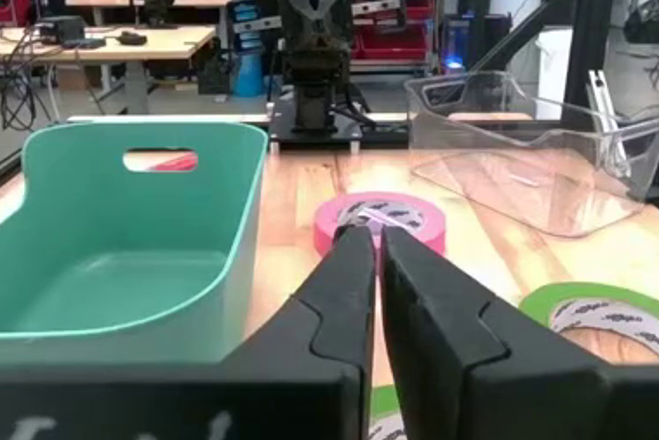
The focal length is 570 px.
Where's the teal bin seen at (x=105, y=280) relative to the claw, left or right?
left
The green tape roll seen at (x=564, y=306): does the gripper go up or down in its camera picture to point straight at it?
down
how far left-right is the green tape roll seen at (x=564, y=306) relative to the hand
0.152 meters to the right
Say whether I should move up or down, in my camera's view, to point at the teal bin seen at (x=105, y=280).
down
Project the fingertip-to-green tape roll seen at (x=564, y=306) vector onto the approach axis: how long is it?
0.233 meters
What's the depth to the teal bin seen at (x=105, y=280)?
0.444 meters
